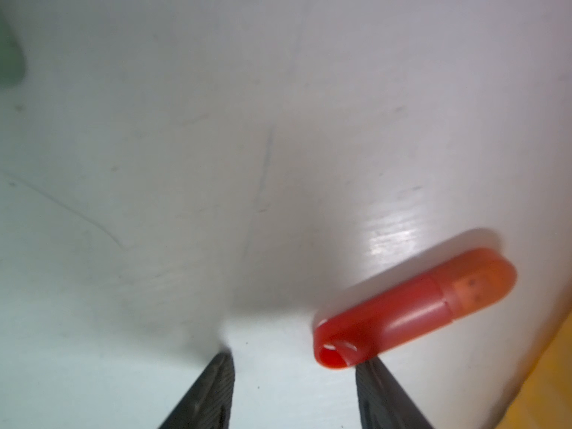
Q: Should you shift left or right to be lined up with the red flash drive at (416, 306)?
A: Right
